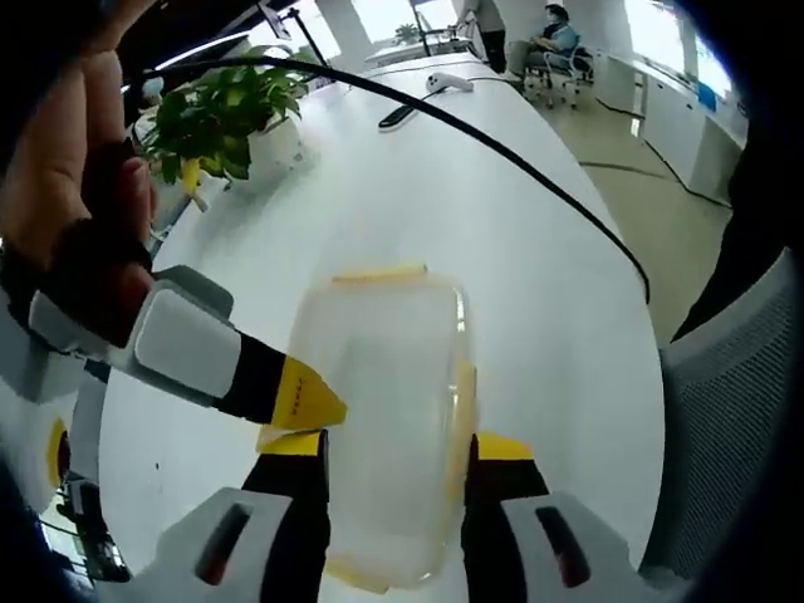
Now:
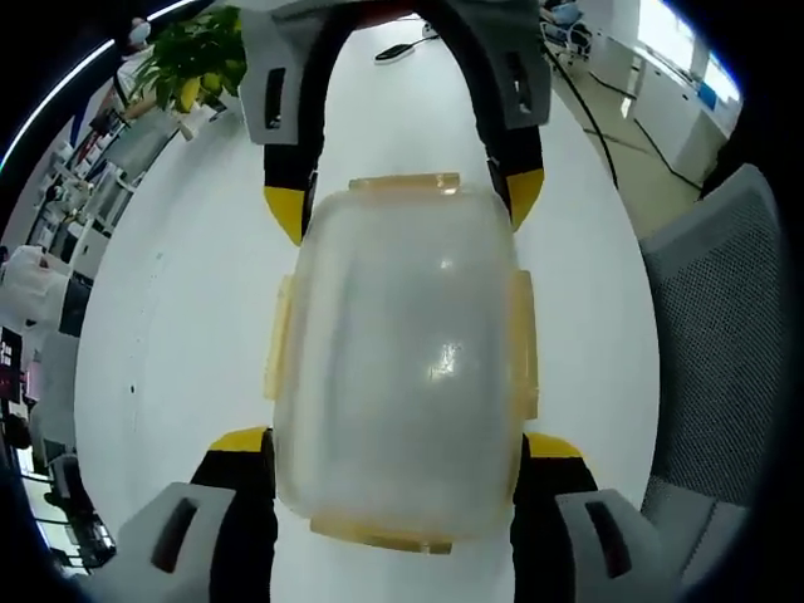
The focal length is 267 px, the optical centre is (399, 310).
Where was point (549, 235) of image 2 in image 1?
[554, 376]
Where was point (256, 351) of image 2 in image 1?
hidden
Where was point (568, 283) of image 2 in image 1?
[567, 432]
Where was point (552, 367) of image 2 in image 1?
hidden
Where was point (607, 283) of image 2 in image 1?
[613, 422]
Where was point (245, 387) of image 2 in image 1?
hidden
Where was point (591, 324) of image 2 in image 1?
[585, 473]
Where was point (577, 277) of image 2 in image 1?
[579, 423]
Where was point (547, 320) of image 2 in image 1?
hidden
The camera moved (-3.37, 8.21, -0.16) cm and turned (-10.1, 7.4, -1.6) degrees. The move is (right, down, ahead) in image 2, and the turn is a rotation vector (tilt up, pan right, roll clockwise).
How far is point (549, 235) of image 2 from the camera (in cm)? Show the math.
Same point in image 1: (554, 376)
Lens distortion: too large to triangulate
Depth by eye: about 18.9 cm
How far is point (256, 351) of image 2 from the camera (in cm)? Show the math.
Same point in image 1: hidden, so can't triangulate
Depth by eye: about 20.1 cm
